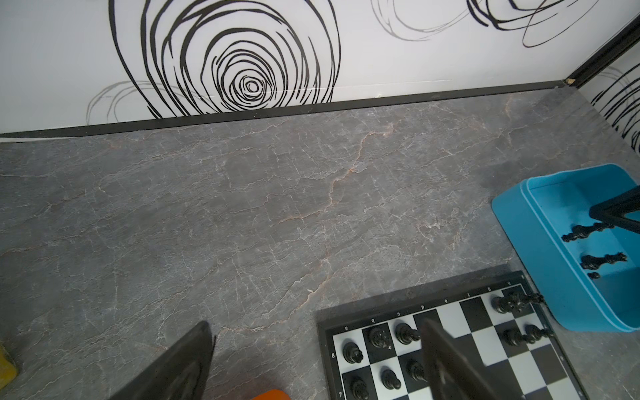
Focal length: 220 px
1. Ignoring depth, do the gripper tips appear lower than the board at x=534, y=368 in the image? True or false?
false
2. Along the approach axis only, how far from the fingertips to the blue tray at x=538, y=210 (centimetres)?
approximately 18.8 centimetres
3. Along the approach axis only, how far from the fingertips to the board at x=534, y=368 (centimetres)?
approximately 8.2 centimetres
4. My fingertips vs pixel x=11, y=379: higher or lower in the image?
higher
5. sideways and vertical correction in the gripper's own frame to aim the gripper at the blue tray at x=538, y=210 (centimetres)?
right 28.6 centimetres, down 4.7 centimetres
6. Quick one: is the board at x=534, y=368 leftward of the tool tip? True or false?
false
